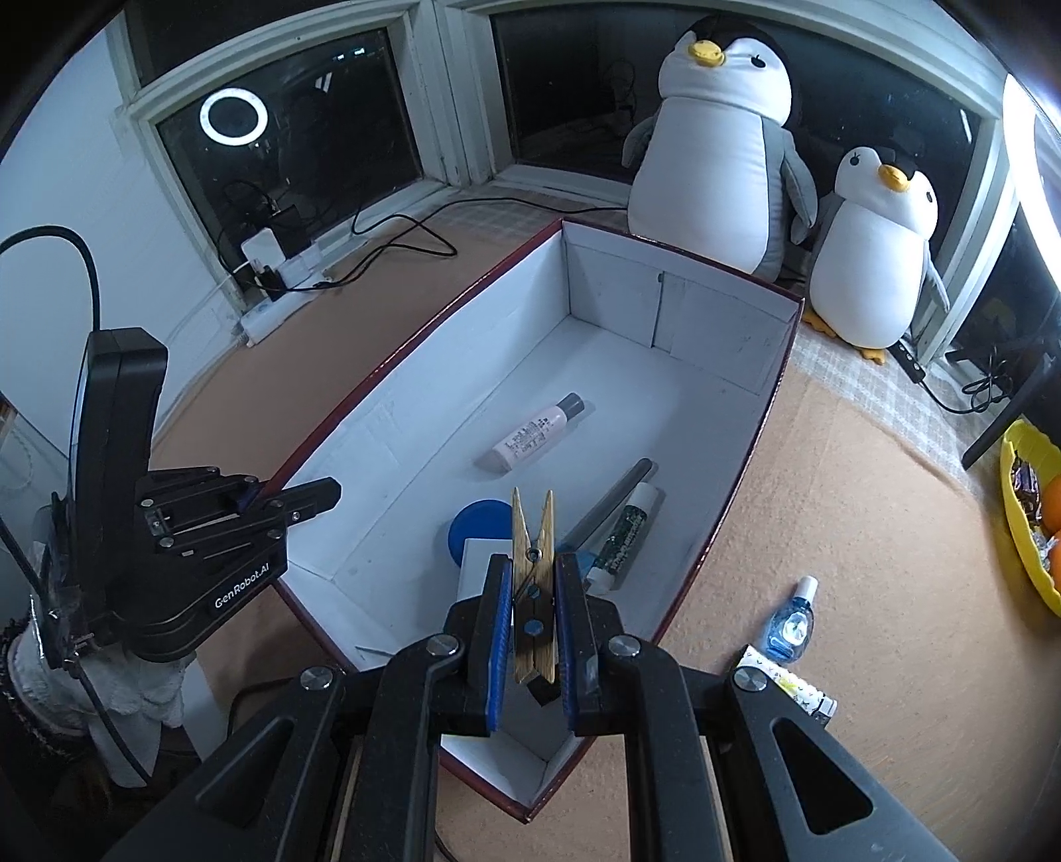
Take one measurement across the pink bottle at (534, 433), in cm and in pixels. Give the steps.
Actual span ≈ 7.4 cm
Opposite edges: (496, 461), (581, 400)
Apparent span = √((581 − 496)² + (461 − 400)²) = 105 px
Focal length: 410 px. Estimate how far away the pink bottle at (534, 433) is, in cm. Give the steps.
Depth = focal length × actual span ÷ apparent span = 410 × 7.4 ÷ 105 = 28.9 cm
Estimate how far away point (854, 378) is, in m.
0.298
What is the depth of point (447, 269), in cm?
42.9
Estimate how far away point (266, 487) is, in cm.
18.0
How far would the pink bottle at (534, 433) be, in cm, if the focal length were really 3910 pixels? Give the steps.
Depth = focal length × actual span ÷ apparent span = 3910 × 7.4 ÷ 105 = 275.6 cm
